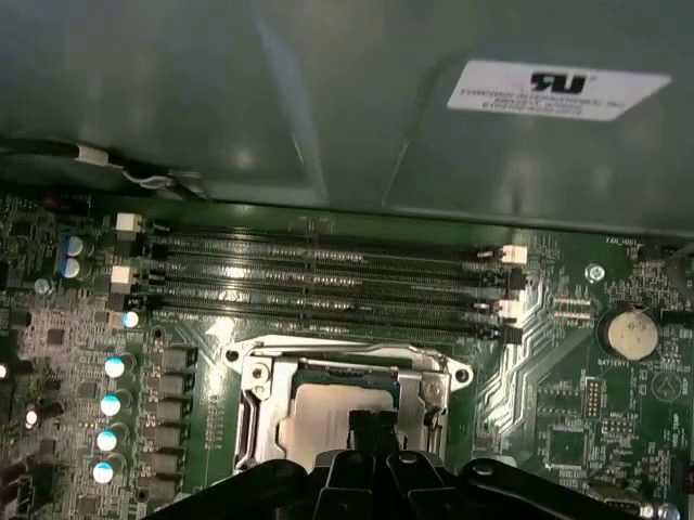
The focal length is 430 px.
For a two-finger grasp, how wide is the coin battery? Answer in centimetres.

2.0

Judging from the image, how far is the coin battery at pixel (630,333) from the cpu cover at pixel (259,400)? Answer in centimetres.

15.1

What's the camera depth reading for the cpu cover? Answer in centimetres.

17.2

